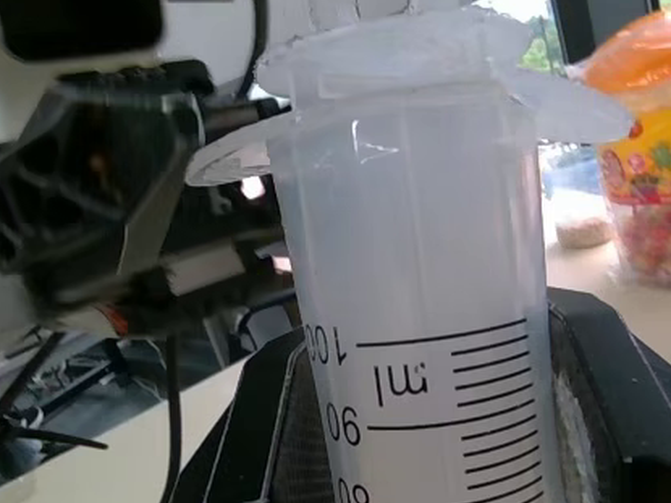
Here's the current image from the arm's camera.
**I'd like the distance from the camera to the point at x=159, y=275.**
about 130 millimeters

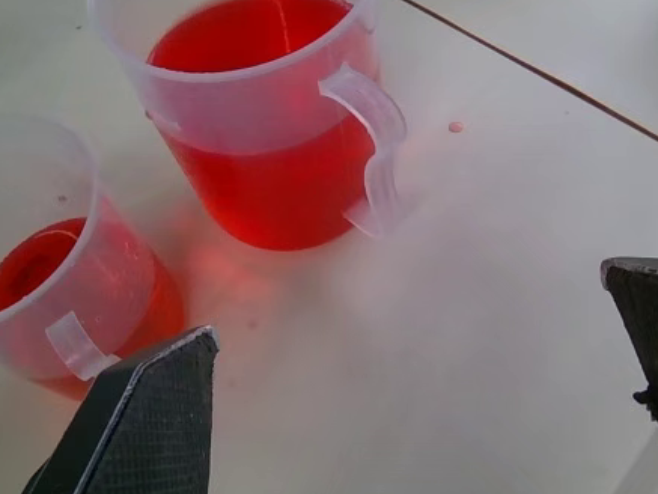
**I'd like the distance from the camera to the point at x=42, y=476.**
about 62 millimeters

